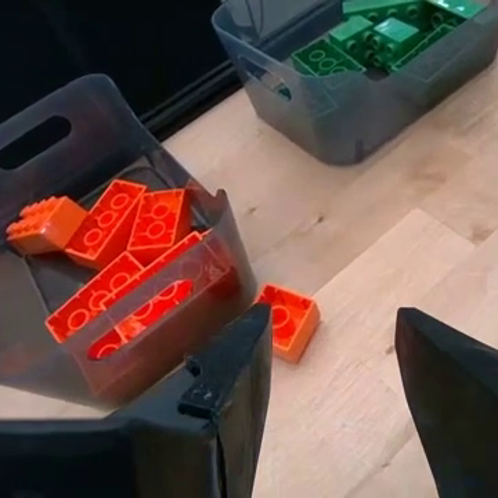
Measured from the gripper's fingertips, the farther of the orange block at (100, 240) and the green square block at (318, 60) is the green square block.
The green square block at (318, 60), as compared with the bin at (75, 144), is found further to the right in the image.
